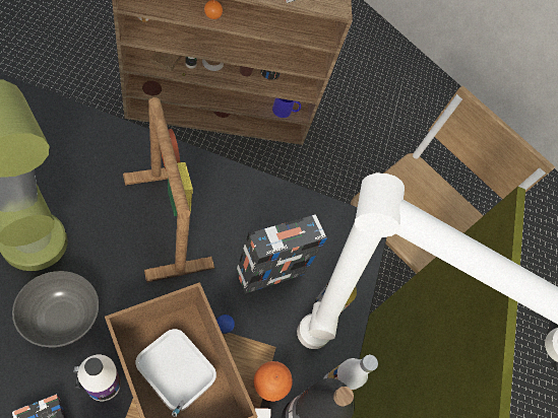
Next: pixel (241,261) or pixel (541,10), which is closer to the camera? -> pixel (241,261)
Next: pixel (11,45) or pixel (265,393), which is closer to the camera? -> pixel (265,393)
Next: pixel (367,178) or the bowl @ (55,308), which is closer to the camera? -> pixel (367,178)
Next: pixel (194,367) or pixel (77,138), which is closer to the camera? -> pixel (194,367)
